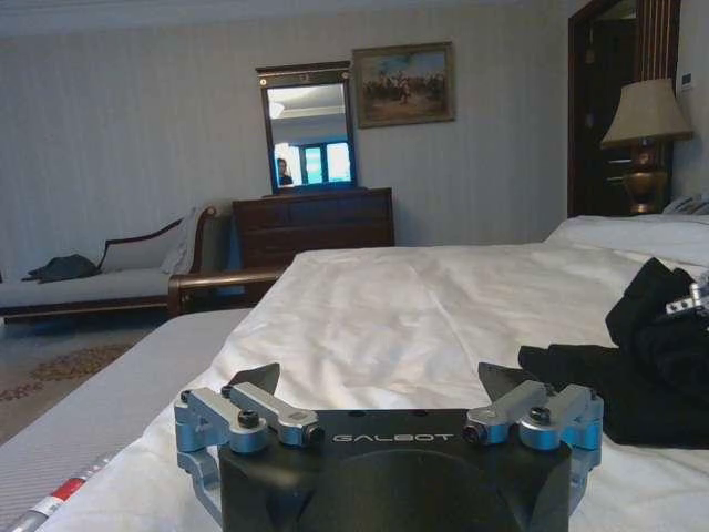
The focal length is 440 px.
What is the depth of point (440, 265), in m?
1.284
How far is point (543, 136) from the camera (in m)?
3.663
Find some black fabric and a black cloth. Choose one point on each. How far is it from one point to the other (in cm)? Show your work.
Black fabric: pixel (74, 266), depth ≈ 336.0 cm
Black cloth: pixel (650, 381), depth ≈ 43.4 cm
Difference in the image plane ≈ 248.2 cm
Depth difference = 336.0 - 43.4 = 292.6 cm
Distance = sqrt(difference in the image plane^2 + depth difference^2) = sqrt(248.2^2 + 292.6^2) = 383.7 cm
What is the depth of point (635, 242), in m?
1.314
